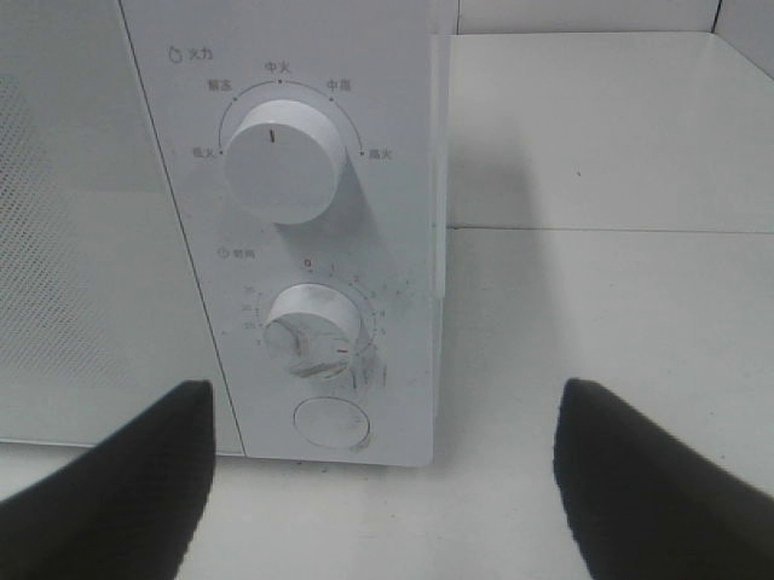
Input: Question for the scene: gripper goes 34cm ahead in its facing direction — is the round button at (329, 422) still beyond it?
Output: no
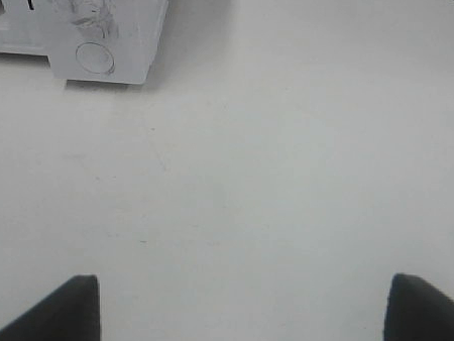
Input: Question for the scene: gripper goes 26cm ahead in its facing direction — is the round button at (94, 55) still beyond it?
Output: yes
